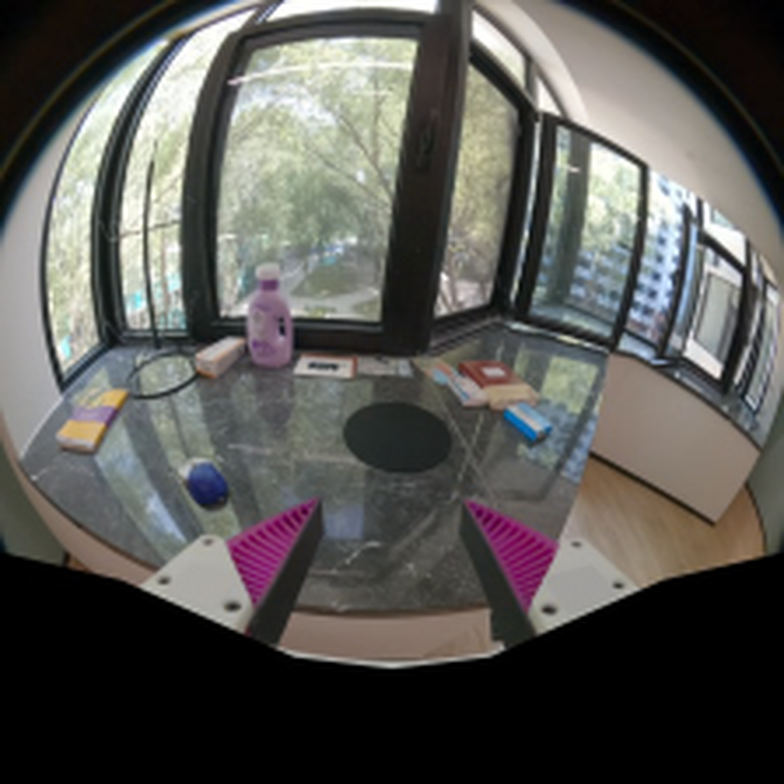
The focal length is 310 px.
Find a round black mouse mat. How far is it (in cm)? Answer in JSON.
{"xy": [393, 435], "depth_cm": 61.4}
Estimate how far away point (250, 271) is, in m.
0.804
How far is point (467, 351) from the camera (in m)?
1.036
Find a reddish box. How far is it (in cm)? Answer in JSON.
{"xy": [481, 376], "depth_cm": 81.6}
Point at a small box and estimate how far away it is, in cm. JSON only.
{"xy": [218, 355], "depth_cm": 71.8}
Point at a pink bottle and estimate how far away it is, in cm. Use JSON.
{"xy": [271, 316], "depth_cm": 72.2}
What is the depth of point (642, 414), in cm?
157.5
